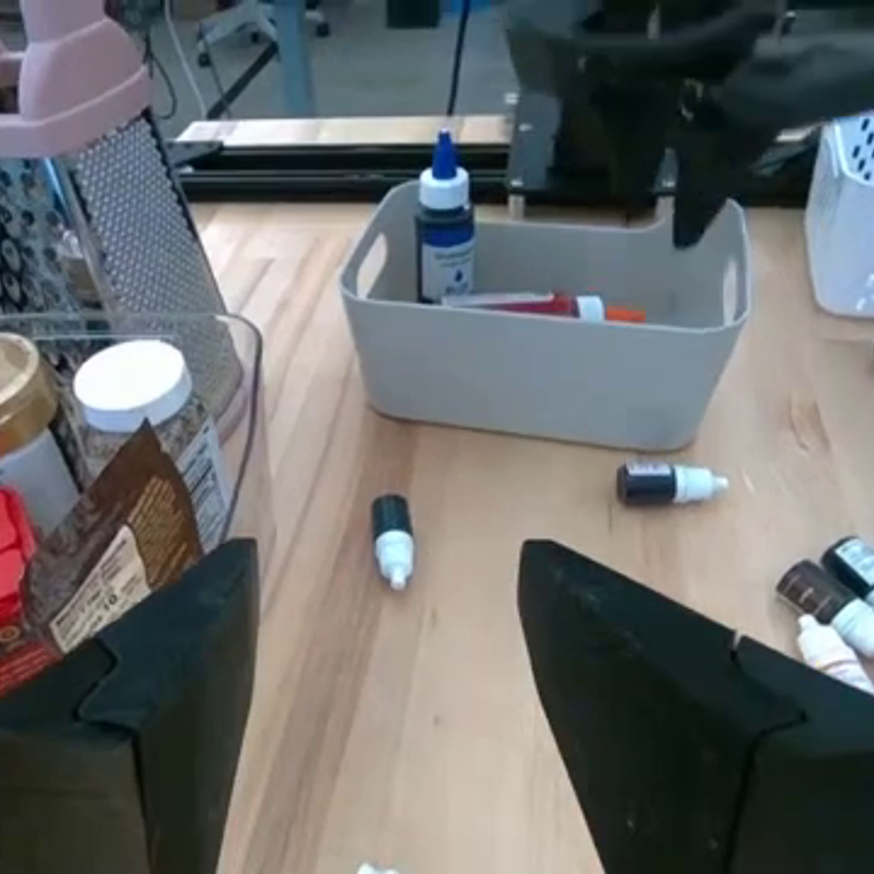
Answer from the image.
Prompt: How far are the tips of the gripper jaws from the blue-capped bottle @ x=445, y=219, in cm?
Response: 37.8cm.

